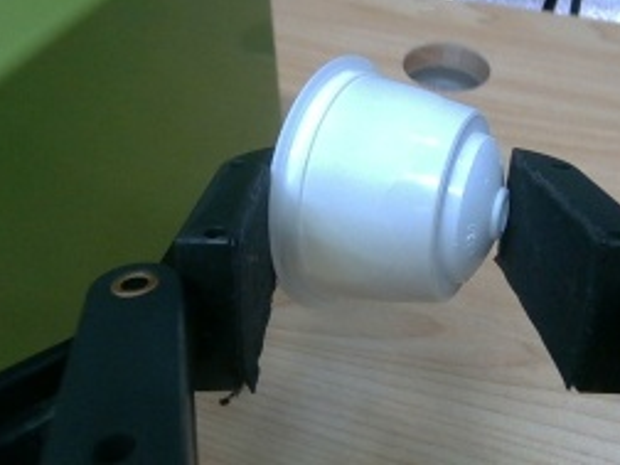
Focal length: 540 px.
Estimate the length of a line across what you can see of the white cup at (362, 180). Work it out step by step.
Physical span ≈ 4.2 cm
Opposite edges: (271, 180), (503, 180)
Span in the image = 503 − 271 = 232 px
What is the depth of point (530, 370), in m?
0.183
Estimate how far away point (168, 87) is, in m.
0.134
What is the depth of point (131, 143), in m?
0.123
